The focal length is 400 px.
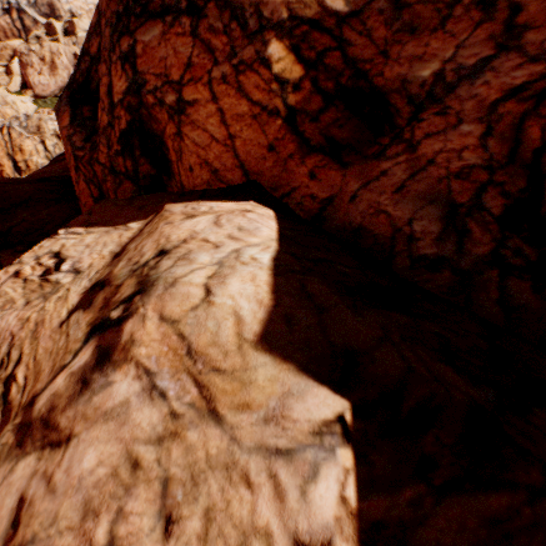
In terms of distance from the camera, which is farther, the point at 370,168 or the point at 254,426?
the point at 370,168

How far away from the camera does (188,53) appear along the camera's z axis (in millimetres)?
9088

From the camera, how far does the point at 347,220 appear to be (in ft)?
27.4

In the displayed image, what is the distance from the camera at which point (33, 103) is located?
48.6m

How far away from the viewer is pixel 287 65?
8374 millimetres

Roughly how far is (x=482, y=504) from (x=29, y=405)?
18.6ft

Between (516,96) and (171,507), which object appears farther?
(516,96)

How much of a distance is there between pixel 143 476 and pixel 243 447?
44.4 inches

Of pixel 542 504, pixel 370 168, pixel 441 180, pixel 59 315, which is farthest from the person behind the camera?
pixel 370 168

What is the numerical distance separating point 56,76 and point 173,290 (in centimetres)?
5710

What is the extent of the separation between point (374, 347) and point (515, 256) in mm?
3779

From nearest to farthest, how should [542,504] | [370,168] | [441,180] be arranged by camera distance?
[542,504] < [441,180] < [370,168]

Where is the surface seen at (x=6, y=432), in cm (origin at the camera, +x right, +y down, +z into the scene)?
(-369, 221, 528)

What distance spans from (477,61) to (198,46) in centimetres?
575

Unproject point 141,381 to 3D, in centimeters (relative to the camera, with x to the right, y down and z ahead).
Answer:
(-168, 138, 498)

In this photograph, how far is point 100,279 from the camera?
24.5 ft

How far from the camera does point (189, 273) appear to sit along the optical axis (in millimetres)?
6089

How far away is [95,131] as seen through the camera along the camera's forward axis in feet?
43.6

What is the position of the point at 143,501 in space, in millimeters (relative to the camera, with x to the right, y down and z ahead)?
(-1371, 2394, 4110)

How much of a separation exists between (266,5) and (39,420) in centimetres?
869

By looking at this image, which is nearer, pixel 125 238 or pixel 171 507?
pixel 171 507

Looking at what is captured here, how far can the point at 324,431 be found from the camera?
4356mm

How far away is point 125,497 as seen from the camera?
4146 mm
